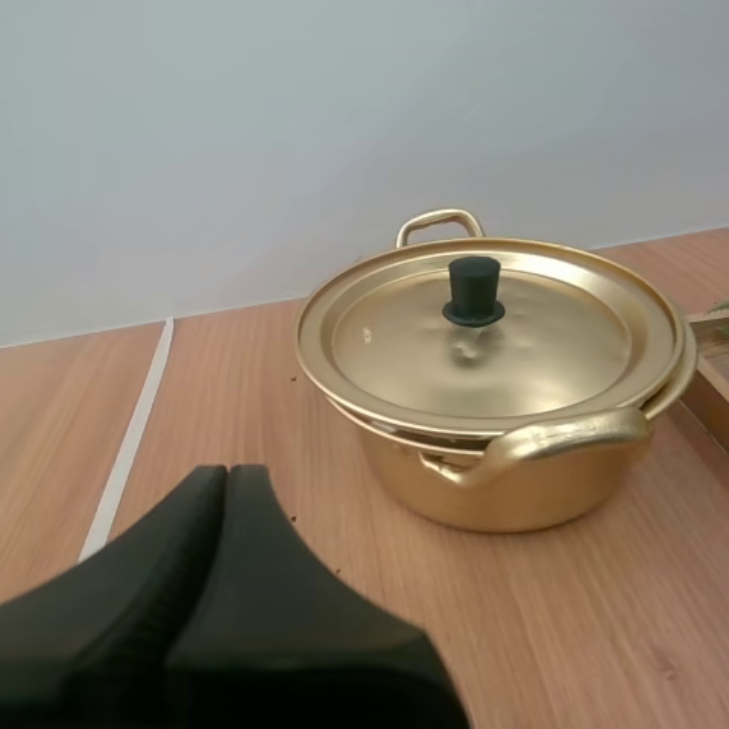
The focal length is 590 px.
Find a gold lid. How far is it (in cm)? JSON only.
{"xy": [586, 340], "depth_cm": 25.3}
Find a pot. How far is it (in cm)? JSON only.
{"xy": [501, 409], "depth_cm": 22.6}
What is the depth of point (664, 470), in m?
0.275
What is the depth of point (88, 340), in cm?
50.2
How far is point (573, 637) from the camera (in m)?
0.219
